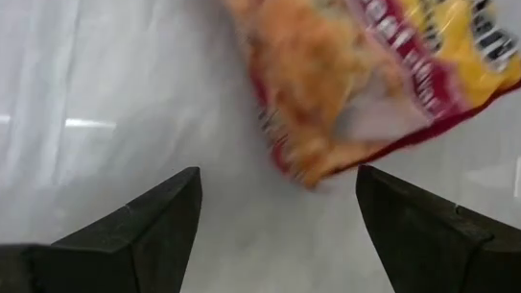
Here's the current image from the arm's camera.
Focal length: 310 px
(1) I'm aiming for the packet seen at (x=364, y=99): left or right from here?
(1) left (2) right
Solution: 2
